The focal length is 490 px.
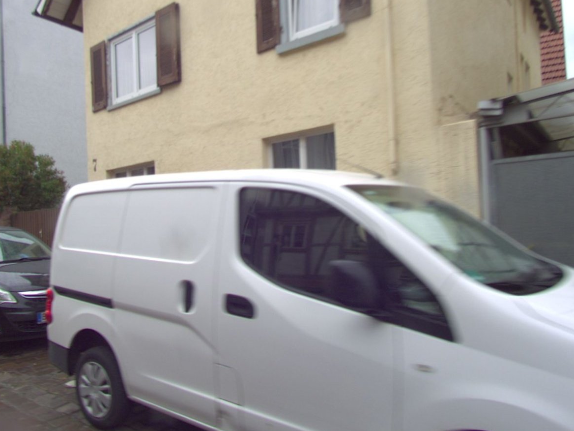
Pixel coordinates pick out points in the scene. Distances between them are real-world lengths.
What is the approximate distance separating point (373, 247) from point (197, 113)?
23.7 ft

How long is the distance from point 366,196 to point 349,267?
1.48 metres

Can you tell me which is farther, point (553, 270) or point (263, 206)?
point (263, 206)

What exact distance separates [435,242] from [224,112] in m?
6.87

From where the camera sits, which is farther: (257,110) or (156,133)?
(156,133)

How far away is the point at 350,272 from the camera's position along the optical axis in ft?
12.4

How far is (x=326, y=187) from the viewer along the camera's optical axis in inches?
98.6

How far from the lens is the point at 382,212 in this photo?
8.43 feet

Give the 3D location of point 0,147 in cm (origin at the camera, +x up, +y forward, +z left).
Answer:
(208, 1459, 903)

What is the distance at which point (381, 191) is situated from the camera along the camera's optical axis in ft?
7.72

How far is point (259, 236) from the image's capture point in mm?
2828

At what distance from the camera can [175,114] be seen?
30.4 feet

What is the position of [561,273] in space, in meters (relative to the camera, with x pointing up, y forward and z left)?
(-0.25, 2.36, -1.22)

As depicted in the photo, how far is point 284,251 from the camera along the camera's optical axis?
3.10 metres

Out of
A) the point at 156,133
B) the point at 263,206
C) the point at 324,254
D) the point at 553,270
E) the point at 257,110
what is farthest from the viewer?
the point at 156,133

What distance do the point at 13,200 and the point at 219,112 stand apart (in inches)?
366

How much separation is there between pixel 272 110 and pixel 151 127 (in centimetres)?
308

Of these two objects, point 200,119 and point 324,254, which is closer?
point 324,254

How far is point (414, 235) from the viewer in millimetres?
2211

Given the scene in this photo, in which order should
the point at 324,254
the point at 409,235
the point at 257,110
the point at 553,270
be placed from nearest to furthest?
the point at 409,235 → the point at 553,270 → the point at 324,254 → the point at 257,110

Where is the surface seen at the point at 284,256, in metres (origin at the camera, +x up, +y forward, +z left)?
(-0.25, 3.10, 0.02)

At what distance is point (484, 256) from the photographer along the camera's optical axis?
2.14 m

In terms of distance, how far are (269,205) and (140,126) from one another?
794cm
